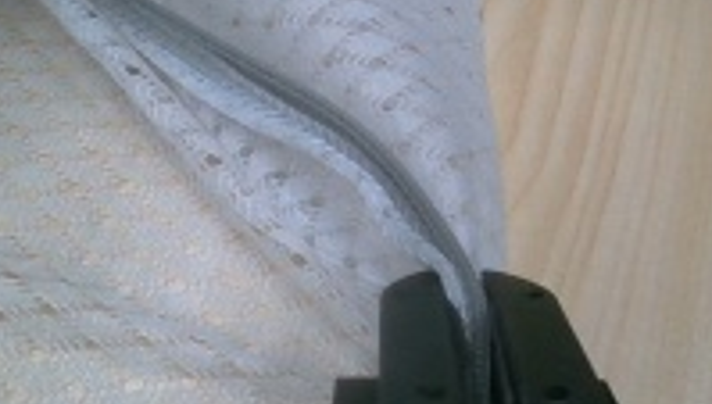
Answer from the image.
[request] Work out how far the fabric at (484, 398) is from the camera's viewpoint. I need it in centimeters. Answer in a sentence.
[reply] Along the camera's viewing axis, the fabric at (484, 398) is 8.7 centimeters out.
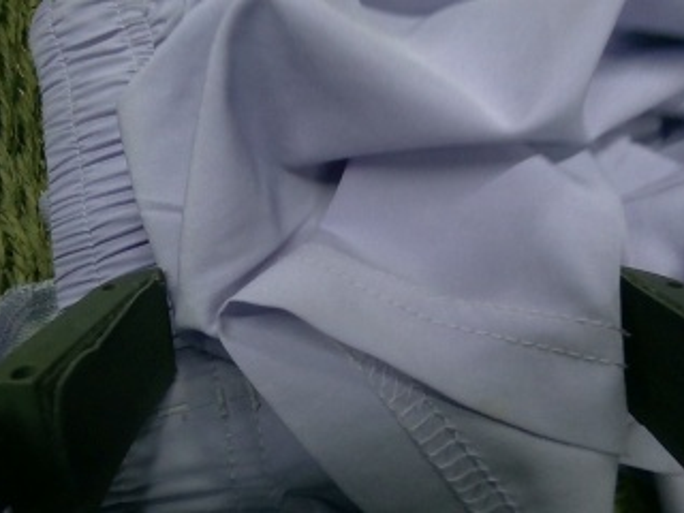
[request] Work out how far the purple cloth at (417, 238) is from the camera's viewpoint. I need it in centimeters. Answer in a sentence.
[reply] Along the camera's viewing axis, the purple cloth at (417, 238) is 8.8 centimeters out.
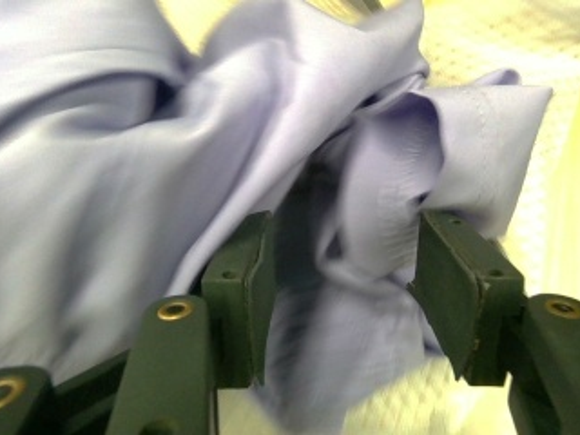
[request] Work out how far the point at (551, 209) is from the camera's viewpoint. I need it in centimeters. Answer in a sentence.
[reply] Along the camera's viewing axis, the point at (551, 209) is 20.0 centimeters out.
